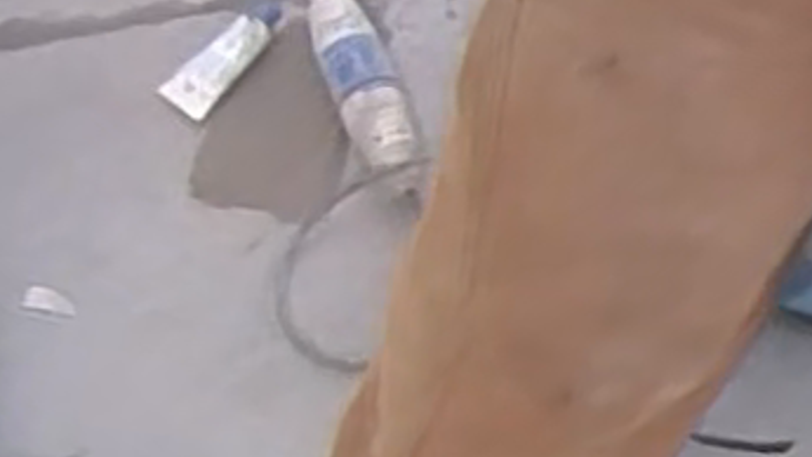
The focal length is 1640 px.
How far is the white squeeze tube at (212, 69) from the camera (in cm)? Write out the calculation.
Edge pixels: (279, 3), (174, 108)
Actual size ≈ 11.6 cm
Size in the image = sqrt((279 - 174)^2 + (108 - 3)^2) = 148 px
Distance from the camera = focal length * actual size / size in the image = 1640 * 11.6 / 148 = 128.5 cm
